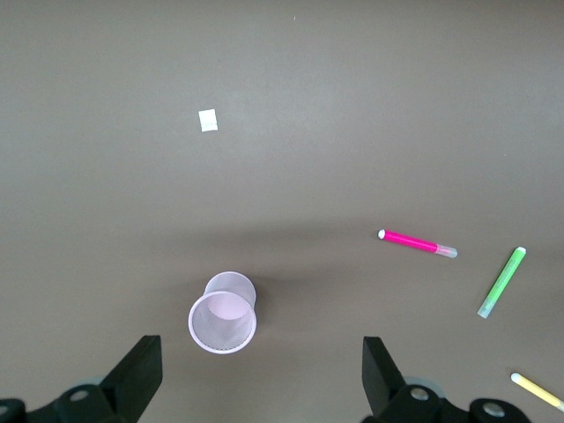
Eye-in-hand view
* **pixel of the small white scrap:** column 208, row 121
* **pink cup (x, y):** column 222, row 314
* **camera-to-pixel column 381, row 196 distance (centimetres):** 53.2
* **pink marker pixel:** column 418, row 242
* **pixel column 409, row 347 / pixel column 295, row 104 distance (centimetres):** 43.8
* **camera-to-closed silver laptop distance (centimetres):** No closed silver laptop in view
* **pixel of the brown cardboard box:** Not in view
